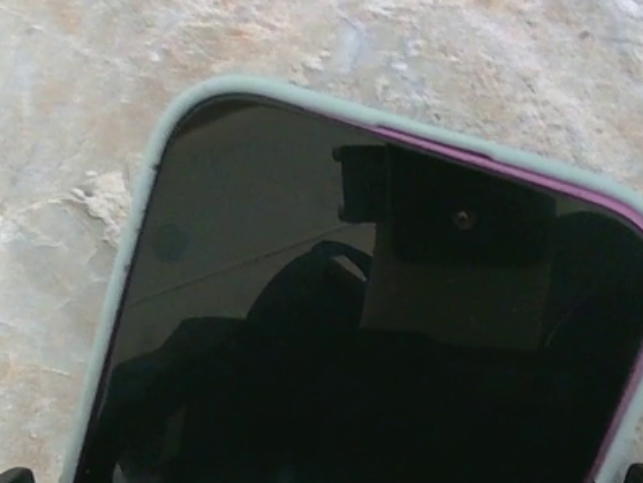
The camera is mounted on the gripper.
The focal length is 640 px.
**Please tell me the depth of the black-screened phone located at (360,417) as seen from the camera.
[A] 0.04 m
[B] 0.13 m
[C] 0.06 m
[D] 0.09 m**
D

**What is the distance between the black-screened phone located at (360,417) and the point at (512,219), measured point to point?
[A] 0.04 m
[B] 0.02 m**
A

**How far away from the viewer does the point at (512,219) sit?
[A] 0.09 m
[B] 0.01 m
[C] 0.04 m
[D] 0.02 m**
A

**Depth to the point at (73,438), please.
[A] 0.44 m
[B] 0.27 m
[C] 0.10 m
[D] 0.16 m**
C

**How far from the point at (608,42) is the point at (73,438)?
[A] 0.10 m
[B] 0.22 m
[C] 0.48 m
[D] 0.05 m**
A

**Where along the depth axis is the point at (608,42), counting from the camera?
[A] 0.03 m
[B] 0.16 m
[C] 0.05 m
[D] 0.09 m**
D

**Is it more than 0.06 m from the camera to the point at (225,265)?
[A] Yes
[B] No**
A

